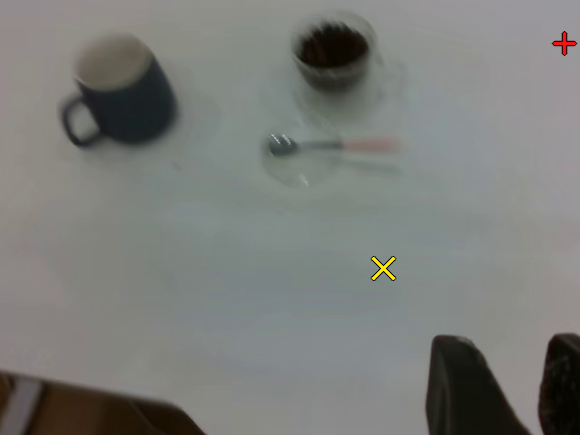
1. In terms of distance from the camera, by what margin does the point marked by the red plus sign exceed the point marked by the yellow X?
113 millimetres
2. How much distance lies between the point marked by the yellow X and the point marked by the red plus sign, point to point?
342 millimetres
